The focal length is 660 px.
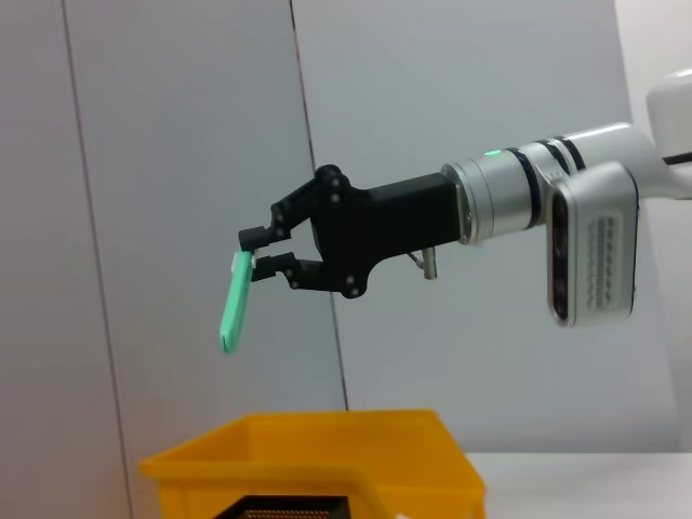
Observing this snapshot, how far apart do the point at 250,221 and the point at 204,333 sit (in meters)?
0.160

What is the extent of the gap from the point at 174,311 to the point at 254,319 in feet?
0.427

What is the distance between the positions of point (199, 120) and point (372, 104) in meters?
0.277

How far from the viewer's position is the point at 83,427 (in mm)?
506

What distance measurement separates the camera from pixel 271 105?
837mm

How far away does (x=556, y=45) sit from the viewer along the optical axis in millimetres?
802

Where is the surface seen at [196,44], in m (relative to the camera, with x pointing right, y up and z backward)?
(-0.152, 0.234, -0.712)

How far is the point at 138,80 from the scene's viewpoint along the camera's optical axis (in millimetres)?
622

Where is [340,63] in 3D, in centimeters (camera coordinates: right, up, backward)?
(0.2, 27.2, -90.1)

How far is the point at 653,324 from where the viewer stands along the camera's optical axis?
0.764 meters

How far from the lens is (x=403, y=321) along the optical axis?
0.869 metres

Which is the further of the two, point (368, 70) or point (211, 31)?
point (368, 70)

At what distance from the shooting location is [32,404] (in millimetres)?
470

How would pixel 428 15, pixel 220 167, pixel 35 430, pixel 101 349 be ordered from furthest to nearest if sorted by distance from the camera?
pixel 428 15, pixel 220 167, pixel 101 349, pixel 35 430

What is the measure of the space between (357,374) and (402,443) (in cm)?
36.0

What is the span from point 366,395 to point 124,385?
0.410 meters

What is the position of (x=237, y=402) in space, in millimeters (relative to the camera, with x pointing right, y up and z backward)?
(-104, -145, -680)

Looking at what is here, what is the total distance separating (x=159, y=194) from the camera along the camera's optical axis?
0.620m

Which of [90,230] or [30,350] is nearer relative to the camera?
[30,350]

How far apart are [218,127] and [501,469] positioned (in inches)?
19.42

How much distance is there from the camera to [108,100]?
58.3 centimetres

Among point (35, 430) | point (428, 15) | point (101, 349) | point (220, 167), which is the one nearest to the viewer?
point (35, 430)
